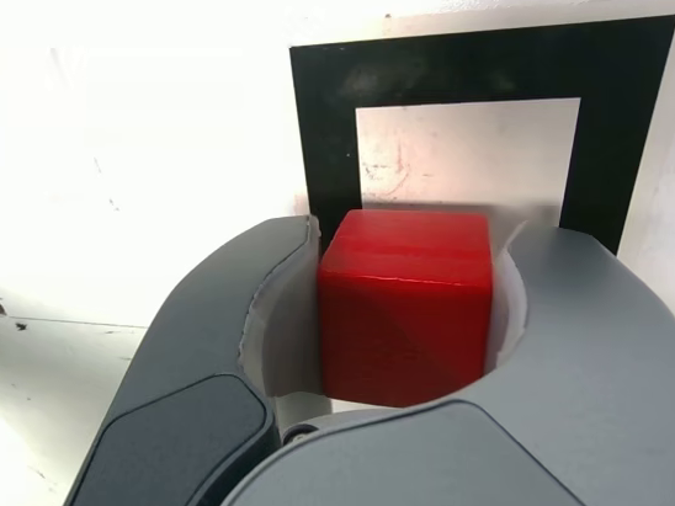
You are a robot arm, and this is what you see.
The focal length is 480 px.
[request] Camera distance of pixel 218,315?
[reply] 8.5 cm.
[request] Hey, which is nearer the camera, pixel 33,447 or pixel 226,374?
[reply] Pixel 226,374.
[request] how much farther is pixel 92,331 compared to pixel 22,6
[reply] 7.3 cm.
[request] Verify: pixel 192,32 has smaller depth from the camera than pixel 659,10. Answer yes or no.
[reply] No.
[request] Could you work out the distance between pixel 218,315 and pixel 33,447?
[reply] 28.6 cm.
[request] Work out how far pixel 92,331 is from pixel 22,6.
[reply] 13.6 cm.
